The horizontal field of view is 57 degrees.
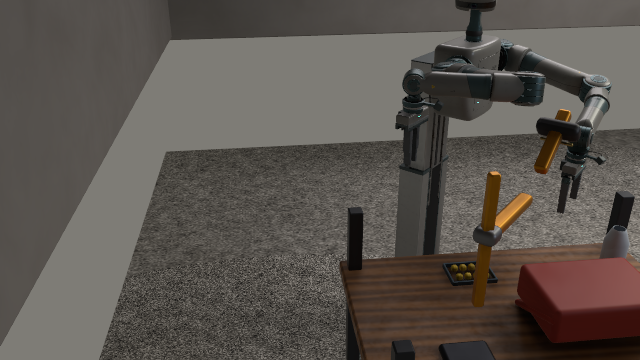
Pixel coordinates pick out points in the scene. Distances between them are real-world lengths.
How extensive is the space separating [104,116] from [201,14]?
2086 millimetres

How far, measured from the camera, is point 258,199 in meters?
4.359

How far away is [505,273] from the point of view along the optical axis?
210.9 centimetres

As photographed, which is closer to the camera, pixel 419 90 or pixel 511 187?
pixel 419 90

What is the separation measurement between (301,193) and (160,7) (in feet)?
5.580

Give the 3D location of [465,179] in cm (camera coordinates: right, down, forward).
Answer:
(114.8, -0.4, 464.4)

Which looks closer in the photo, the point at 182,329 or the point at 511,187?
the point at 182,329

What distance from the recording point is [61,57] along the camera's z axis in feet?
5.323

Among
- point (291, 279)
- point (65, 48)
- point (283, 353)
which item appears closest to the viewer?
point (65, 48)

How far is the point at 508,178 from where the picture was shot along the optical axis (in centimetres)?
465.5

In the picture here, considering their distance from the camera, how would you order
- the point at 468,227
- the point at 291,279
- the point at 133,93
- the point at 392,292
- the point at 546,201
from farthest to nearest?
the point at 546,201 > the point at 468,227 > the point at 291,279 > the point at 133,93 > the point at 392,292

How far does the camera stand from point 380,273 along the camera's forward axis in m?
2.115

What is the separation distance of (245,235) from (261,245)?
0.172 metres

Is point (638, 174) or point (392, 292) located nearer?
point (392, 292)

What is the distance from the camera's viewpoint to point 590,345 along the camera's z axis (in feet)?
5.794

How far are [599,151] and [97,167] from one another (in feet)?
14.828

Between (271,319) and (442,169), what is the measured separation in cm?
120.7

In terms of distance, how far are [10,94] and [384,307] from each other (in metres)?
1.259

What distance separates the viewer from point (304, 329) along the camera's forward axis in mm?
3034

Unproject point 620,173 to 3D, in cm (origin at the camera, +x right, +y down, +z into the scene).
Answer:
(241.3, -5.2, 472.4)

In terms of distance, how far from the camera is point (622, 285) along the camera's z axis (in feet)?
5.832

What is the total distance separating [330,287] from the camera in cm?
336.2

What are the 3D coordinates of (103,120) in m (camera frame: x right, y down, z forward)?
(-0.745, -0.205, 2.025)
